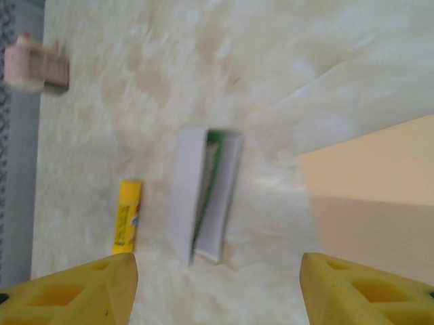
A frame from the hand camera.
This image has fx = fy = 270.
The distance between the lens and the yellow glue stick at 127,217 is 0.328m.
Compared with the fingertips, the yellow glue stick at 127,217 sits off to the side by 0.111m left.
